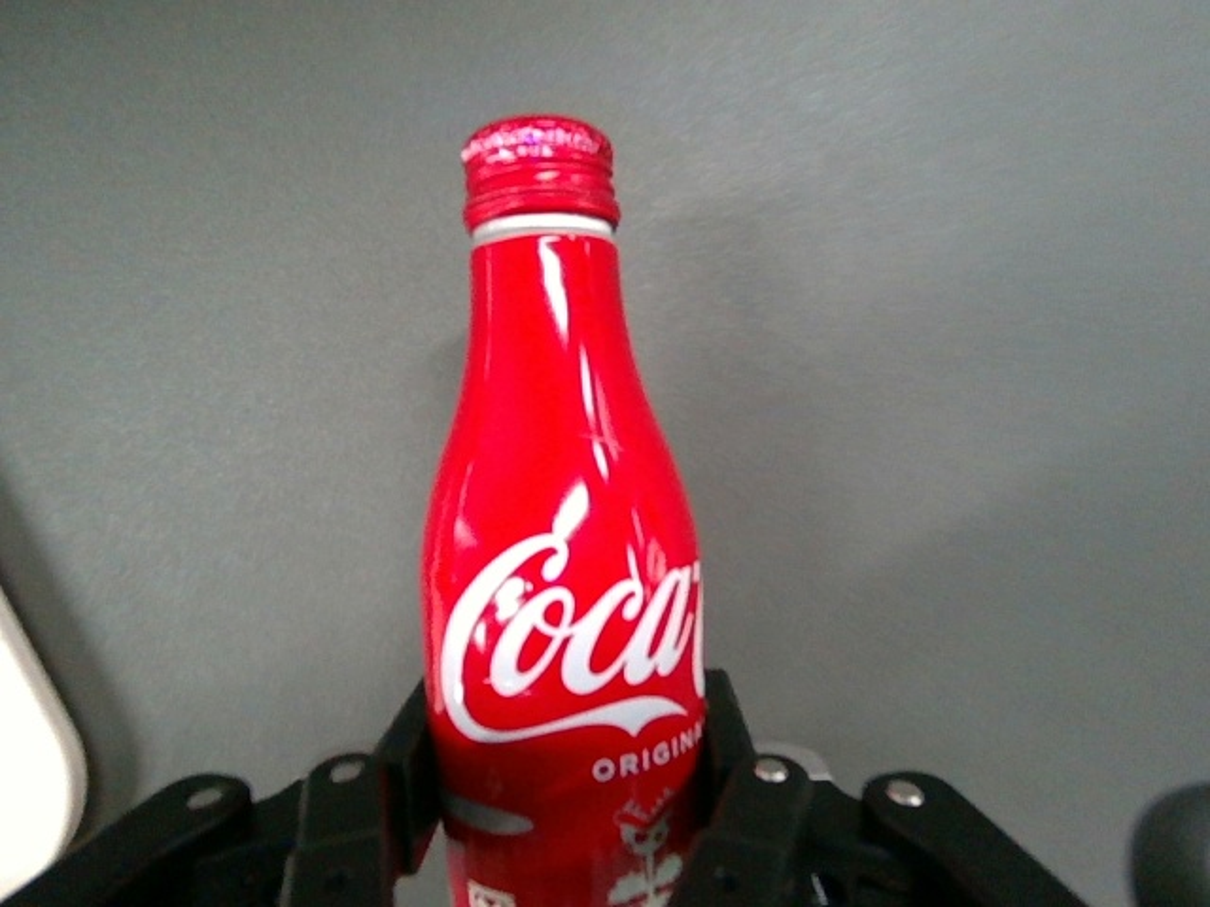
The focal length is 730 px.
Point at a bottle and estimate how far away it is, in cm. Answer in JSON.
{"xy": [560, 575], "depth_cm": 11.0}
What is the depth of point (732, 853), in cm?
8.0
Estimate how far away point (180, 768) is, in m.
0.205
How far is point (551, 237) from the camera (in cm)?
11.8
